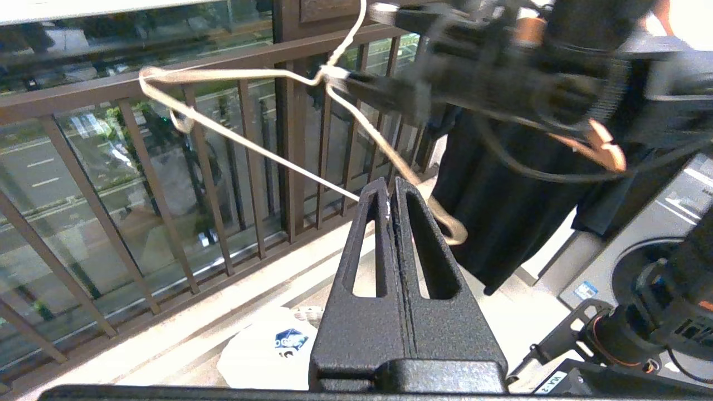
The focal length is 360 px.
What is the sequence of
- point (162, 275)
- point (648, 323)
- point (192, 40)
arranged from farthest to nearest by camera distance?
point (162, 275)
point (192, 40)
point (648, 323)

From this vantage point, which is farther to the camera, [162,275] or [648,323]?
[162,275]

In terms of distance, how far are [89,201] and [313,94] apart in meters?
0.622

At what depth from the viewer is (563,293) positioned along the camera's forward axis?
5.737ft

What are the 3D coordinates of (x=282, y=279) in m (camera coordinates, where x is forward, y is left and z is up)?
(1.387, 0.280, -0.286)

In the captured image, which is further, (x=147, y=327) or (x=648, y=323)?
(x=147, y=327)

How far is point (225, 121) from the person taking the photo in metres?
0.931

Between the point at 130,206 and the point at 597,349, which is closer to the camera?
the point at 597,349

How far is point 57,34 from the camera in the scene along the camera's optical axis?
0.645m

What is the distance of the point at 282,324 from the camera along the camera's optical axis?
109.9cm

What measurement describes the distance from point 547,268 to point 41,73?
1938 mm

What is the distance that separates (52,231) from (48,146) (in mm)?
227

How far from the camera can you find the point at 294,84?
97.7 centimetres

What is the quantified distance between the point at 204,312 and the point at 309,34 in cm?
96.8

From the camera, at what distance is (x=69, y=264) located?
0.902m

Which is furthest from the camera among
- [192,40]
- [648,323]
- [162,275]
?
[162,275]

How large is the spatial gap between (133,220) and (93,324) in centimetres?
39.9

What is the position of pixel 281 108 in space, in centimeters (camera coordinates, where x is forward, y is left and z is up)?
(101.2, 20.6, 27.0)

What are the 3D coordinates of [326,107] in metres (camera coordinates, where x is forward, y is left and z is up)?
(1.097, 0.088, 0.294)

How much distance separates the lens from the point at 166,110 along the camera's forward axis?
0.816 metres

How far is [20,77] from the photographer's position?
0.646 meters

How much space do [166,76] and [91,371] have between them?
937mm

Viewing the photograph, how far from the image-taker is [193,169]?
3.158 ft
